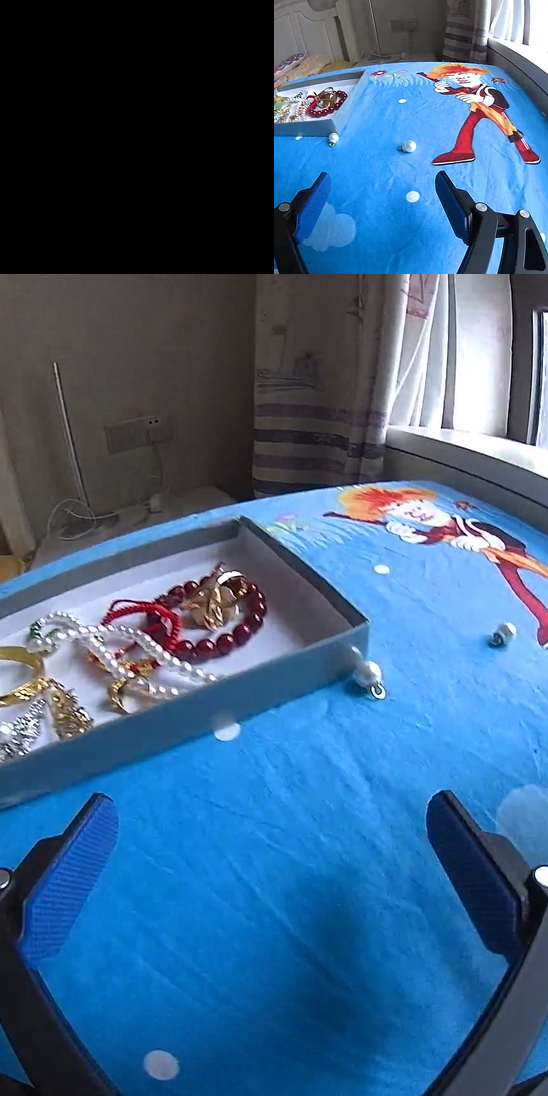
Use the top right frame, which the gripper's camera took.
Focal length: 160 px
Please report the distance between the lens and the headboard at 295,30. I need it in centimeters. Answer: 82.1
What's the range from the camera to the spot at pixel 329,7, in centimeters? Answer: 76.2
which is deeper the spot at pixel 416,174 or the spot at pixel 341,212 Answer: spot at pixel 416,174
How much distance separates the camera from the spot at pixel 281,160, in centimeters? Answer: 18.2
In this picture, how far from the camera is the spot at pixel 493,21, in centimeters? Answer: 40.2
